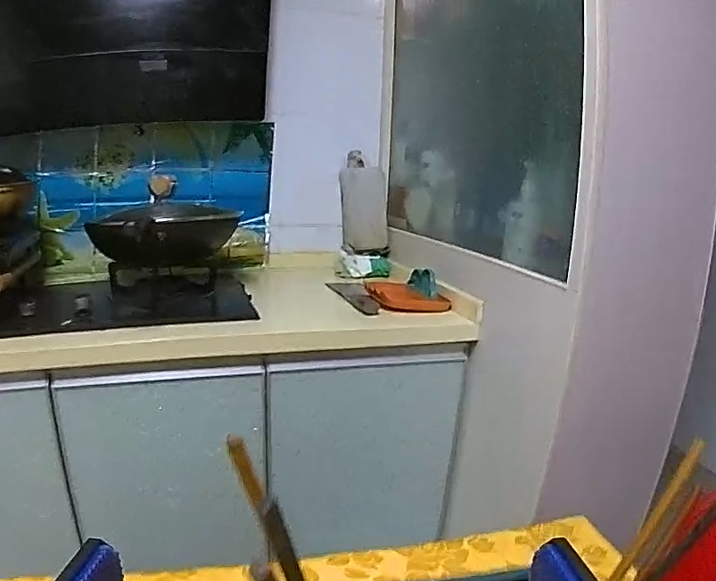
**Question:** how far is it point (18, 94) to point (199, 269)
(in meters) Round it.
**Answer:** 0.61 meters

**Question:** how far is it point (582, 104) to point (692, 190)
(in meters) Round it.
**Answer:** 0.25 meters

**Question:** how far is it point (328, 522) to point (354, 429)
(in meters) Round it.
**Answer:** 0.21 meters

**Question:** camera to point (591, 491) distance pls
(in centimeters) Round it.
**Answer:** 85 centimeters

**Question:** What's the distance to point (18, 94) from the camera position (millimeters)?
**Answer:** 1019 millimeters

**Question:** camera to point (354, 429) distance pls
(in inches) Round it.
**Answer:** 39 inches

